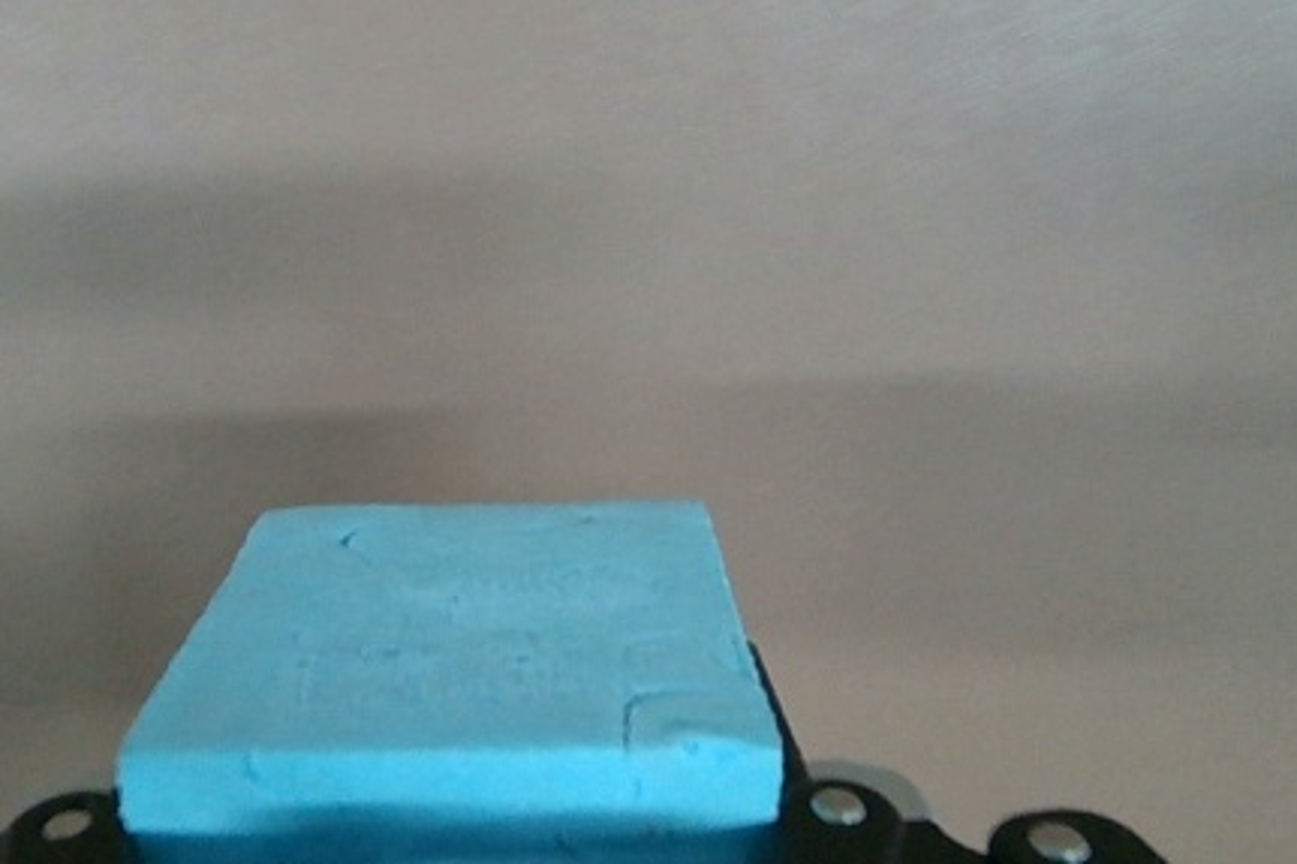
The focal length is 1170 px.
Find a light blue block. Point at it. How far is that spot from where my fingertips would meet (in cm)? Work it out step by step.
Where the fingertips would meet: at (483, 688), depth ≈ 16.4 cm
Light blue block: at (455, 742), depth ≈ 10.8 cm
Forward = object depth - fingertip depth = 10.8 - 16.4 = -5.6 cm
Right of the fingertips ≈ 0.1 cm
Down from the fingertips ≈ -1.5 cm
Total distance = √(forward² + right² + down²) = √((-5.6)² + 0.1² + (-1.5)²) = 5.8 cm
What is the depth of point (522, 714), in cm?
11.2
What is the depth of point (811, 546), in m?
0.277
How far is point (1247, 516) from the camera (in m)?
0.273
